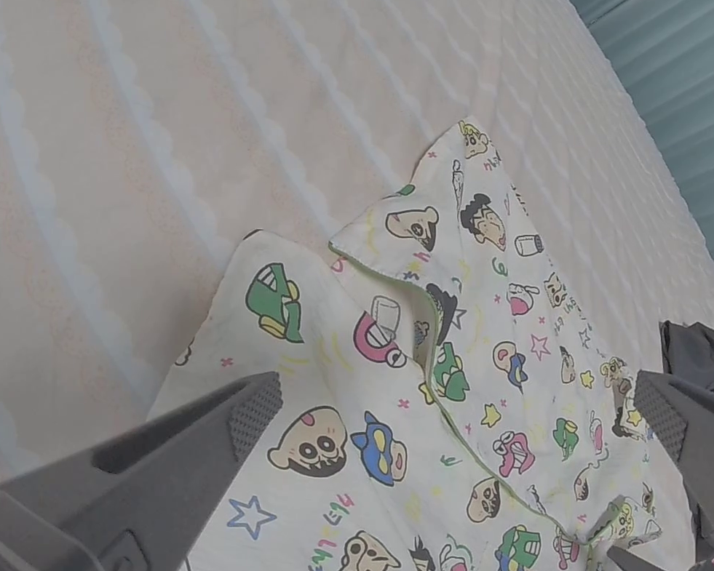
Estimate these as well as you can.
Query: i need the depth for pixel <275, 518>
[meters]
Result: Maybe 0.206 m.
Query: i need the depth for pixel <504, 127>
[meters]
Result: Maybe 0.410 m.
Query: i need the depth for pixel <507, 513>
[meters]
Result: Maybe 0.291 m.
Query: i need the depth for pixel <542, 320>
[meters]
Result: Maybe 0.359 m.
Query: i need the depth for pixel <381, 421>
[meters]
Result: Maybe 0.244 m.
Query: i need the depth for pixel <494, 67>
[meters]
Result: Maybe 0.433 m.
